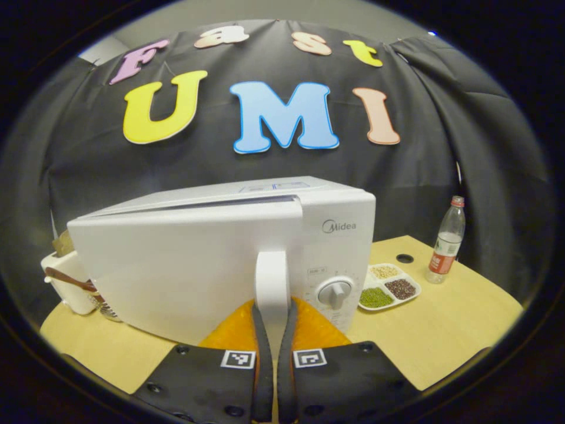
**Question:** Out of pixel (167,122) and pixel (378,102), which one is the farther away? Answer in a sentence.
**Answer:** Depth comparison of pixel (167,122) and pixel (378,102): the farther is pixel (378,102).

**Question:** Which of pixel (399,227) and pixel (154,152) is at the front, depth-wise? Answer in a sentence.
**Answer:** Looking at pixel (399,227) and pixel (154,152), what sits nearer the lens is pixel (154,152).

**Question:** What depth would a depth sensor at the camera report for pixel (335,153)? Answer in a sentence.
**Answer:** The distance from the camera to pixel (335,153) comes out to 629 millimeters.

**Question:** Check whether the distance from the camera to pixel (329,350) exceeds 200 millimeters. (Y/N)
**Answer:** N.

**Question:** What's the straight distance from pixel (167,122) over to pixel (335,153)? Tell me briefly.
**Answer:** As the crow flies, pixel (167,122) to pixel (335,153) is 606 millimeters.

**Question:** Checking: how far is pixel (320,163) from my camera right now? Tell me briefly.
**Answer:** By my estimate, pixel (320,163) is 627 millimeters from the camera.

**Question:** What's the straight distance from pixel (154,152) over to pixel (320,163)? Tell me briefly.
**Answer:** The distance of pixel (154,152) from pixel (320,163) is about 573 millimeters.

